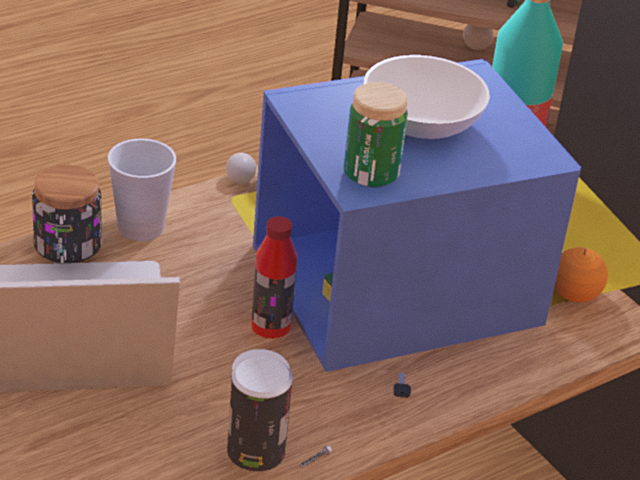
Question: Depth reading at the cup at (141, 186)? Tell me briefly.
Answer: Looks like 1.98 meters.

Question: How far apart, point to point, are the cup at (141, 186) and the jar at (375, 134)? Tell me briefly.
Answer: 0.39 meters or so.

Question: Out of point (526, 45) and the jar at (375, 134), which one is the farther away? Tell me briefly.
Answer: Farther: point (526, 45)

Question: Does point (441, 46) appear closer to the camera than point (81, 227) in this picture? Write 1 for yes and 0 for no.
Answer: 0

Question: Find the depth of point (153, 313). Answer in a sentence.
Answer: I'd say 1.70 meters.

